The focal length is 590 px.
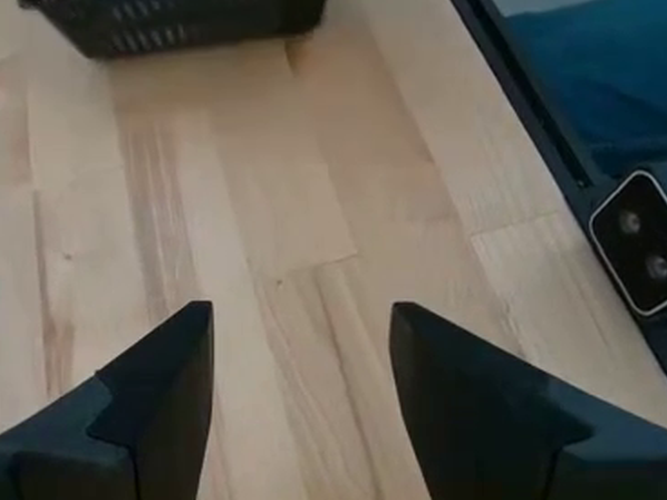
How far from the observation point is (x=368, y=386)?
0.752 feet

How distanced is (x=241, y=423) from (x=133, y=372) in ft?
0.514

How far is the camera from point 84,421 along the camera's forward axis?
2.43 inches

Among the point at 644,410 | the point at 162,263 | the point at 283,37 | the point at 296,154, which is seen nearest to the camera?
the point at 644,410

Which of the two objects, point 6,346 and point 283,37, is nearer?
point 6,346

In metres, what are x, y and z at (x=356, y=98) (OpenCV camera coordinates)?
(0.010, -0.074, 0.288)

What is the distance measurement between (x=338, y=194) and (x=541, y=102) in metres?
0.105

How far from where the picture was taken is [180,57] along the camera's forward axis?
30.3 centimetres

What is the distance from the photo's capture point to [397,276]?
0.249m

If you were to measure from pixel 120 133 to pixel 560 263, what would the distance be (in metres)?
0.209

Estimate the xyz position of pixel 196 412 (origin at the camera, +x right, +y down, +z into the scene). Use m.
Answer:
(-0.022, 0.025, 0.091)

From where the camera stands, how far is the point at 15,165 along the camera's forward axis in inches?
10.85

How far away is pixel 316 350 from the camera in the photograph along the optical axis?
0.772ft

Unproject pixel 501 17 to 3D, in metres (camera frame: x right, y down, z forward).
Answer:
(0.084, -0.119, 0.310)

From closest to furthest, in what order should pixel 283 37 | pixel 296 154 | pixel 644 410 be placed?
pixel 644 410
pixel 296 154
pixel 283 37

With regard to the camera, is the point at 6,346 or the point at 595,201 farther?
the point at 595,201

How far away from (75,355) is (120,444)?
7.79 inches

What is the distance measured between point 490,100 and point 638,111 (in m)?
0.323

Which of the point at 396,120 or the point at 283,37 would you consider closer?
the point at 396,120

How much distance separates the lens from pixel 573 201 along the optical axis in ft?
0.858

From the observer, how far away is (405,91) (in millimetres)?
289

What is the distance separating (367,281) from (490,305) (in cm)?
4.9

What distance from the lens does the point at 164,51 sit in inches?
11.91
